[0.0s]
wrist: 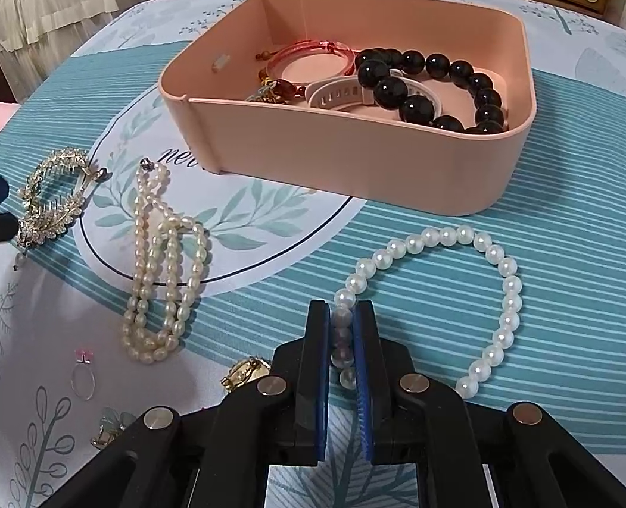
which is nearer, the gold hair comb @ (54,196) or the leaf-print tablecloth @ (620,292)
leaf-print tablecloth
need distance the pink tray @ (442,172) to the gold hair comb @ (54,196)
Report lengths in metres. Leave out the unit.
0.242
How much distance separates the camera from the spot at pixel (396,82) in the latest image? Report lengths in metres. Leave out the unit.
0.144
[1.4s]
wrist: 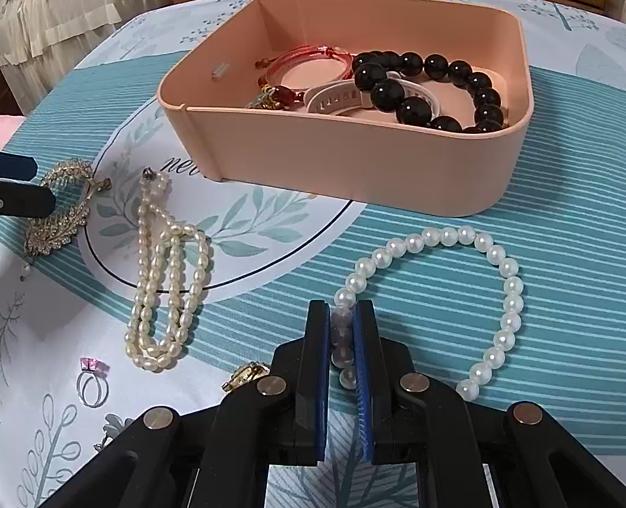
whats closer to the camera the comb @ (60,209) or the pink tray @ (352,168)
pink tray
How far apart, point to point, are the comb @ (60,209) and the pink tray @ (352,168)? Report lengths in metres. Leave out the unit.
0.203
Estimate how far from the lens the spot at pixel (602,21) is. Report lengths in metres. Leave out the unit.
0.223
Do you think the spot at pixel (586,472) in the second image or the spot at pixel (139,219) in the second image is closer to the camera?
spot at pixel (586,472) in the second image
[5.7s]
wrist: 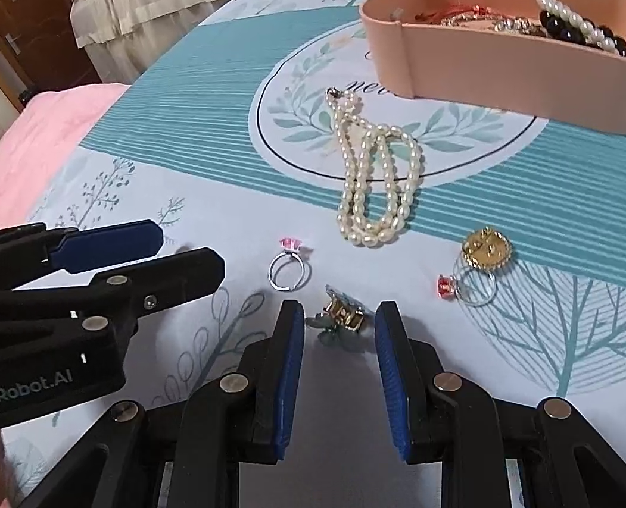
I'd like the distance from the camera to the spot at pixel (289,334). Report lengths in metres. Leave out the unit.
0.102
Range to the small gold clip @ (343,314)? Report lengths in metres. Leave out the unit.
0.131
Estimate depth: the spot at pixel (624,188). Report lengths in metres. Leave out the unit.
0.120
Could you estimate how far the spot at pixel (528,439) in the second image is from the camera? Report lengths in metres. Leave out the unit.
0.058
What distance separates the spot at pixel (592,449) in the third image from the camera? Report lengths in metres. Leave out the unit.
0.050
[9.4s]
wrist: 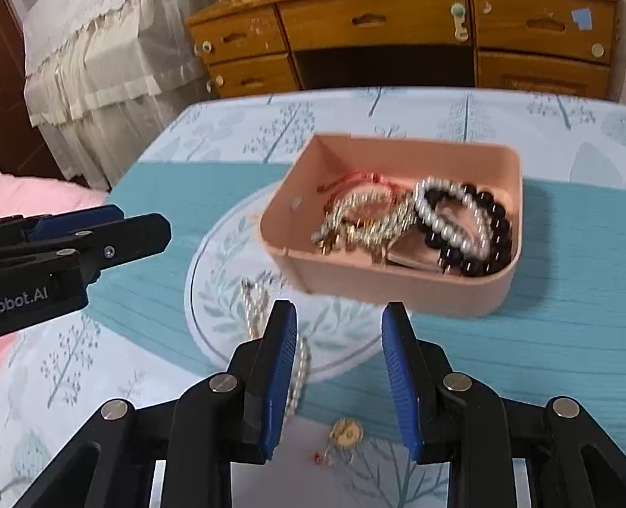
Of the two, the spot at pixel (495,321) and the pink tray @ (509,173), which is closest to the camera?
spot at pixel (495,321)
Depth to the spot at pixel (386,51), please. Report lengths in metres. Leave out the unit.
0.802
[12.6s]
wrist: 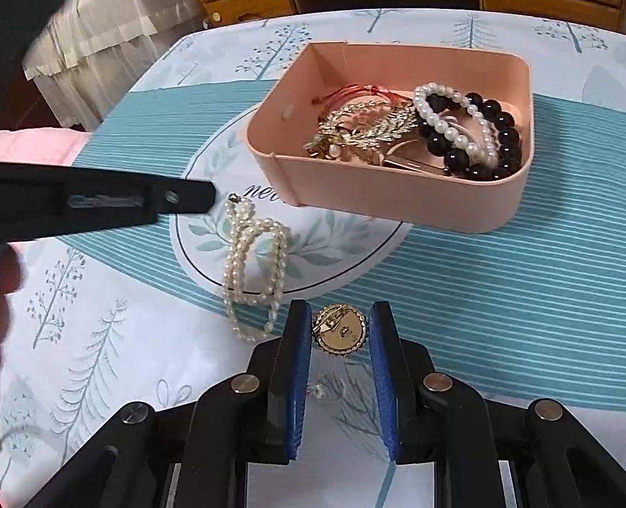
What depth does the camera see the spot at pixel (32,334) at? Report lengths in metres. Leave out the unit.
0.274
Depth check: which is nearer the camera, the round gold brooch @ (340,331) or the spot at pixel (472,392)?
spot at pixel (472,392)
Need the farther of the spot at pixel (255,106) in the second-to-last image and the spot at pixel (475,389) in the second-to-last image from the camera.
spot at pixel (255,106) in the second-to-last image
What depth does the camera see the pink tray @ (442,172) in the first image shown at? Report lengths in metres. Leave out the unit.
0.129
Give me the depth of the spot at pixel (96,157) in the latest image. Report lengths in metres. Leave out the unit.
0.385
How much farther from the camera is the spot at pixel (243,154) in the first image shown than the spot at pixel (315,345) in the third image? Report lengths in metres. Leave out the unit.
0.027
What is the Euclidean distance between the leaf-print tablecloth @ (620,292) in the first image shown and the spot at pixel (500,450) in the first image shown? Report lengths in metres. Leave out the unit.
0.109
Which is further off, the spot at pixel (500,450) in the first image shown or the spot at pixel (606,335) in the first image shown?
spot at pixel (606,335) in the first image shown
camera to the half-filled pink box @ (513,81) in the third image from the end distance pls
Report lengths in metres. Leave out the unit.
0.147
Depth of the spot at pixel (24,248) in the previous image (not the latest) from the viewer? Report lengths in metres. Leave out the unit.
0.097
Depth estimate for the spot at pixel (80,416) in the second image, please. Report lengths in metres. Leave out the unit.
0.132
